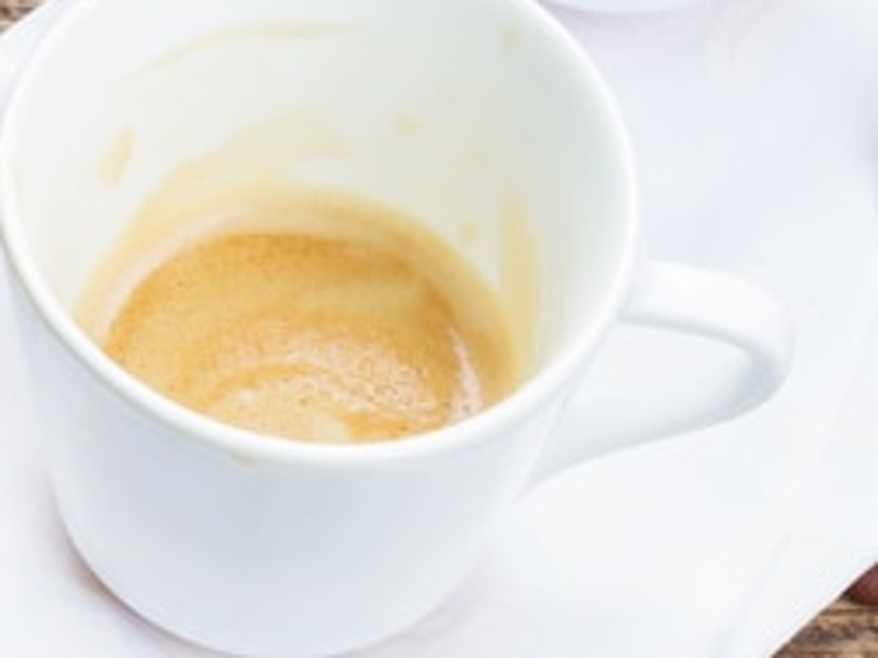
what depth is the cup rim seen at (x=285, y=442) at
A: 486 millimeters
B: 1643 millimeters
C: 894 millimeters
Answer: A: 486 millimeters
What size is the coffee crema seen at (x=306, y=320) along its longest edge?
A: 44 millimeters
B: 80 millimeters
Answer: A: 44 millimeters
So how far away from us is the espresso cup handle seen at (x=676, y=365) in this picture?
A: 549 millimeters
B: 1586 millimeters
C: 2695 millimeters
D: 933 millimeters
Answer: A: 549 millimeters
